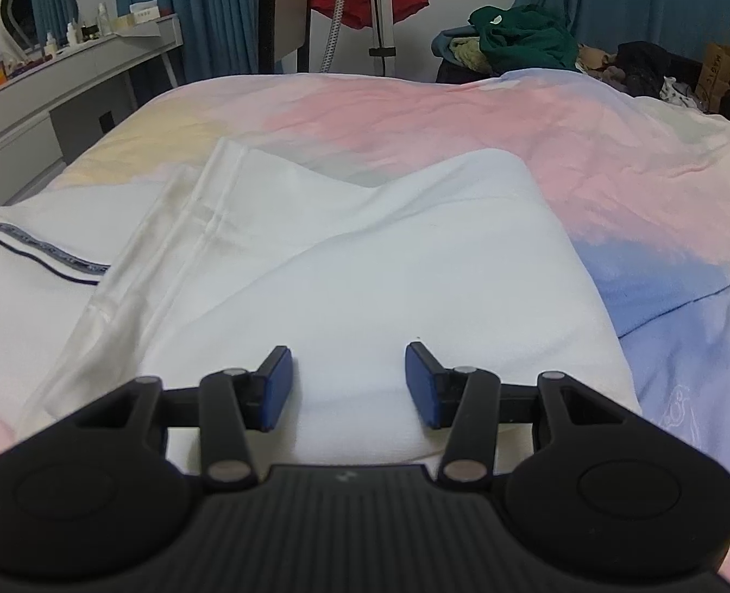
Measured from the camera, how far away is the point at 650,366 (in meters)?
0.192

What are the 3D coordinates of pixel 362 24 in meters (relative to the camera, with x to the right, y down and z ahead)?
(-0.003, -0.954, 1.191)

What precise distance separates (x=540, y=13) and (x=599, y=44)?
1.145 feet

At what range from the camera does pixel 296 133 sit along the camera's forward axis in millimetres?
437

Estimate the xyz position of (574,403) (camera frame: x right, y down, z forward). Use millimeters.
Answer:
(49, 26, 83)

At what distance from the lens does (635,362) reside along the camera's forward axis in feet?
0.642

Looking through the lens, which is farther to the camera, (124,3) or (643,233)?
(124,3)

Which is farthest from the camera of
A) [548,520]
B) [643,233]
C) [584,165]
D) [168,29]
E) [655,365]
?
[168,29]

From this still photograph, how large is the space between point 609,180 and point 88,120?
7.118 ft

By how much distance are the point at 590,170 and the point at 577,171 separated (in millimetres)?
18

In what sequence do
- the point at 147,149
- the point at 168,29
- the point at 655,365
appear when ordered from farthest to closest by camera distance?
the point at 168,29, the point at 147,149, the point at 655,365

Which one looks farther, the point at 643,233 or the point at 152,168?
the point at 152,168

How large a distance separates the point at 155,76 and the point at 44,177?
1033 millimetres

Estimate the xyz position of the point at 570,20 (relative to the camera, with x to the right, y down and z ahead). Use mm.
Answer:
(848, -1084, 1192)

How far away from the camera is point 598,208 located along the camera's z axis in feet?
0.973

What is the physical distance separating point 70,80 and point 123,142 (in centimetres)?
103.9

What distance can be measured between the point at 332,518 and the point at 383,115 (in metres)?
0.481

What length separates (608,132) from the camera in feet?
1.273

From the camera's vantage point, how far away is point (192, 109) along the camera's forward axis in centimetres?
49.2

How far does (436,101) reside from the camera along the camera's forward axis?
478 mm

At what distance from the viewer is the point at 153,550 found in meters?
0.040

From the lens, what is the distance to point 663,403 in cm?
17.5

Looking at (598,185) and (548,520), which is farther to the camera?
(598,185)
